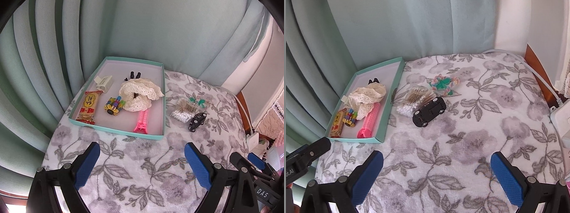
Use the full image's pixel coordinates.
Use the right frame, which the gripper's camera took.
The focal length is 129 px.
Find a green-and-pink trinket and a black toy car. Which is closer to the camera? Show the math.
Green-and-pink trinket: pixel (444, 83), depth ≈ 29.9 cm
Black toy car: pixel (429, 111), depth ≈ 25.4 cm
Comparison: 25.4 < 29.9
Closer to the camera: black toy car
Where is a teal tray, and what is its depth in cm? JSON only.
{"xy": [383, 131], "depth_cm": 26.5}
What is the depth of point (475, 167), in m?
0.193
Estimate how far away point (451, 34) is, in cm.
32.5
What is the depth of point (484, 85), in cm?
28.6
